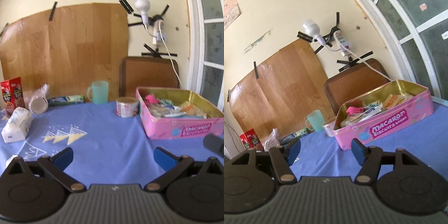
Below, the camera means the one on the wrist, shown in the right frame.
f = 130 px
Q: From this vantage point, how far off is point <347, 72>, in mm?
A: About 723 millimetres.
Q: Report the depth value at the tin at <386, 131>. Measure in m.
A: About 0.332 metres.
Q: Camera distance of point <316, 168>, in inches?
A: About 13.4 inches.
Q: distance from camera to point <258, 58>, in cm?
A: About 72.4 centimetres.
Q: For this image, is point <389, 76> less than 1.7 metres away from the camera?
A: Yes.
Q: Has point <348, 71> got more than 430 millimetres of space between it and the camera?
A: Yes.
